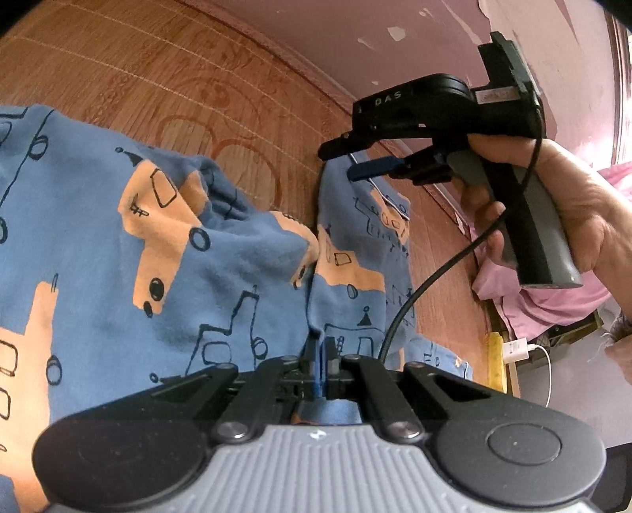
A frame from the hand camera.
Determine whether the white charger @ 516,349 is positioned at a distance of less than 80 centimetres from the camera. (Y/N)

Y

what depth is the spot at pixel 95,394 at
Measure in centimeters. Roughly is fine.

Close to 8 centimetres.

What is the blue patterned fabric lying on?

The brown wood-patterned floor

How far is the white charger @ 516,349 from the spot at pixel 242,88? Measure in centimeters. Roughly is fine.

I'd say 64 centimetres.

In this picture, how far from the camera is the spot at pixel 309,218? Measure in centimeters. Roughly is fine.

I'd say 22 centimetres.

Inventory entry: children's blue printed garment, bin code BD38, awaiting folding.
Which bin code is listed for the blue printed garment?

The bin code listed for the garment is BD38.

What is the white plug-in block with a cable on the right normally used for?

Charging electronic devices

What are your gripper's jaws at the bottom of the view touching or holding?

The blue patterned fabric

